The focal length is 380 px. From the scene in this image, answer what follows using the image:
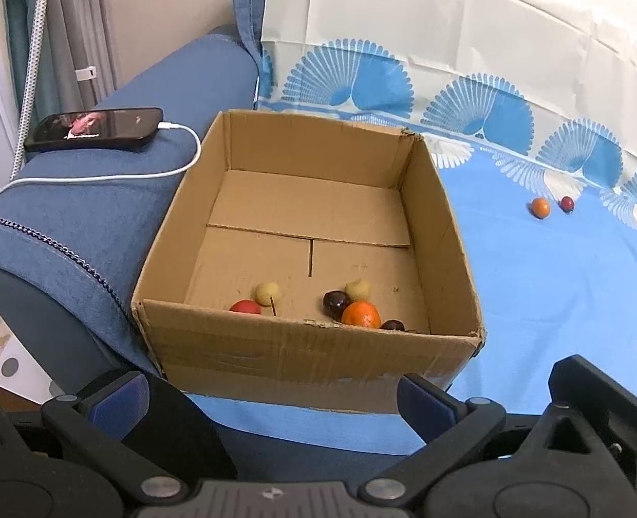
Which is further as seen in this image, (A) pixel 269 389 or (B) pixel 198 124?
(B) pixel 198 124

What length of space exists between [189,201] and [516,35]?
746 millimetres

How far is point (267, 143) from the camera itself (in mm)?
533

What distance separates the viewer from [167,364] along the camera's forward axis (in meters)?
0.32

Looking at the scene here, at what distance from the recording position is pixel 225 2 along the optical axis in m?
0.81

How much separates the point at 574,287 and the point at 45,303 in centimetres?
69.5

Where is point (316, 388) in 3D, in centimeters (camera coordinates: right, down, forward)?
(0.0, 11.5, 32.9)

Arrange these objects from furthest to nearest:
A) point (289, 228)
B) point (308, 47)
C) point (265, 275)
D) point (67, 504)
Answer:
point (308, 47), point (289, 228), point (265, 275), point (67, 504)

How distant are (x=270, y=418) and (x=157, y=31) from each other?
102.8cm

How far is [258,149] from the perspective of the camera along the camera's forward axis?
1.768 feet

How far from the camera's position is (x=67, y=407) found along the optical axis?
0.08m

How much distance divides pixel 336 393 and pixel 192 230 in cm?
23.4

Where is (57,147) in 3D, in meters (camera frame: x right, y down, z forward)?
(-0.280, -0.128, 0.333)

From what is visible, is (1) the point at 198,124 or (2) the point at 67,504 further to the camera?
(1) the point at 198,124

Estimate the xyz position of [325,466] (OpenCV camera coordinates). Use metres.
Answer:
(0.011, 0.196, 0.326)

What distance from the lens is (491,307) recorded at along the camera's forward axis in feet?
1.55

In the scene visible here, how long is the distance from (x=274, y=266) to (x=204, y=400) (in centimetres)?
17.4

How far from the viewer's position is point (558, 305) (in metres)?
0.49

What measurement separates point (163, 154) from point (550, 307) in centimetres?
55.0

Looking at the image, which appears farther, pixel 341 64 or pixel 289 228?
pixel 341 64

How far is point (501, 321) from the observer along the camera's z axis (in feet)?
1.51

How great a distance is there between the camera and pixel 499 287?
19.83 inches

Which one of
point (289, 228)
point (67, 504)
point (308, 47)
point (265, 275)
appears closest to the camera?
point (67, 504)
